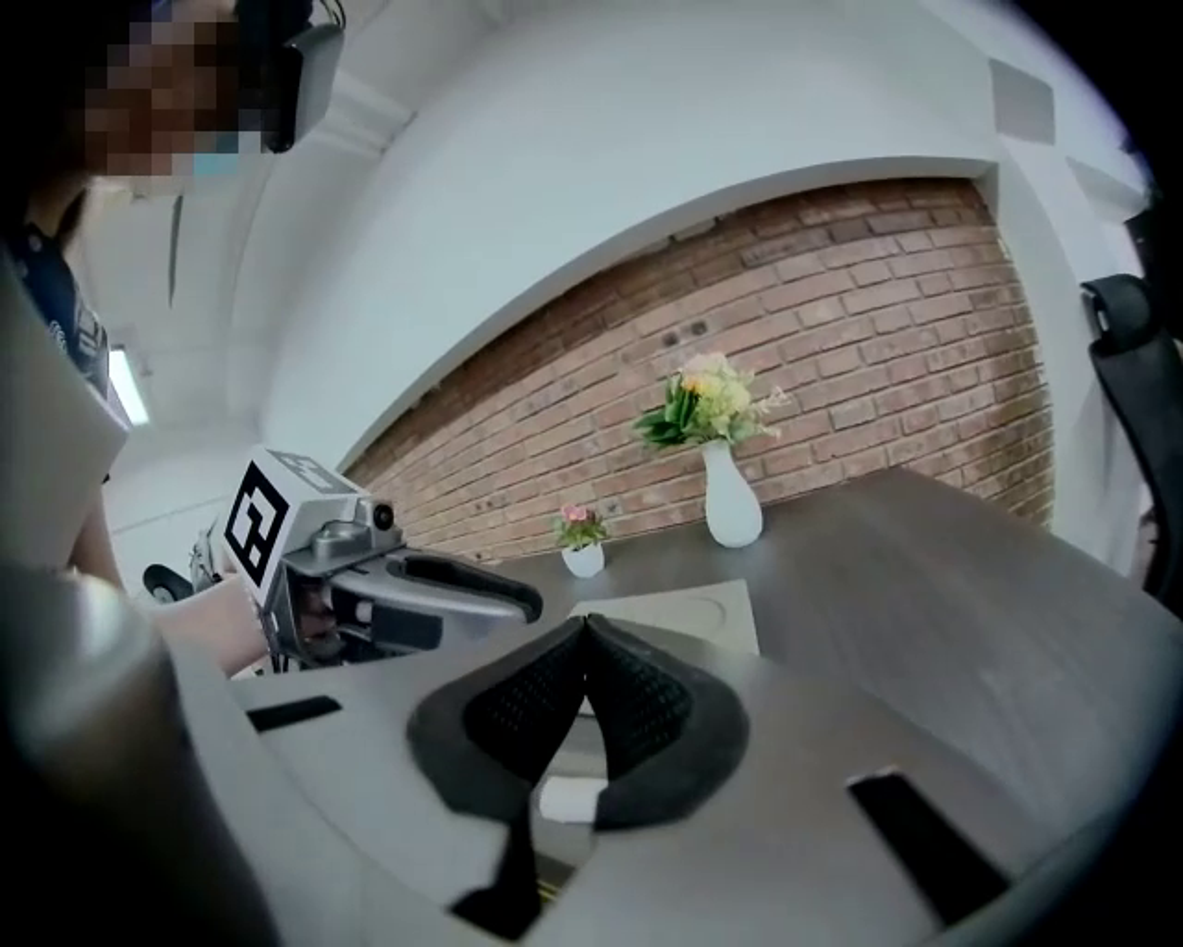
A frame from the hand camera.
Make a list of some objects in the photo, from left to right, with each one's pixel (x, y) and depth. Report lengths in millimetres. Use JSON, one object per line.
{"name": "small potted plant", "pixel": [581, 531], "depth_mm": 601}
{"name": "white vase", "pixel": [585, 563], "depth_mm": 601}
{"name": "flower bouquet", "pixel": [707, 400], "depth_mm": 421}
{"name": "small potted plant", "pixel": [708, 404], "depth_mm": 422}
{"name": "beige placemat", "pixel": [719, 614], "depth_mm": 269}
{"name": "white vase", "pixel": [734, 518], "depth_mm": 472}

